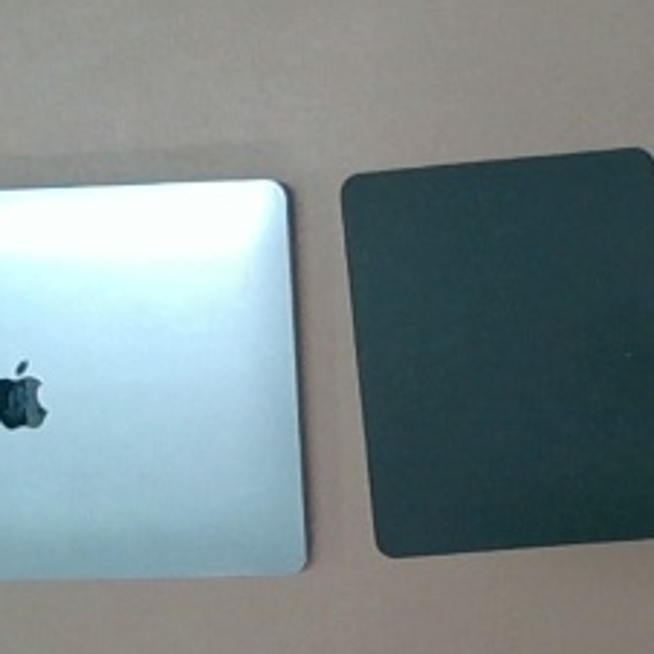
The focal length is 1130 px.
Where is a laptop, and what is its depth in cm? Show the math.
Pixel: (10, 386)
Edge pixels: (5, 192), (21, 580)
Size in pixels = √((21 − 5)² + (580 − 192)²) = 388 px
True size ≈ 21.0 cm
Depth = focal length × true size ÷ size in pixels = 1130 × 21.0 ÷ 388 = 61.2 cm
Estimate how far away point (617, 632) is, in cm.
62.0
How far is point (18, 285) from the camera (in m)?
0.590
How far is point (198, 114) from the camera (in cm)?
58.2
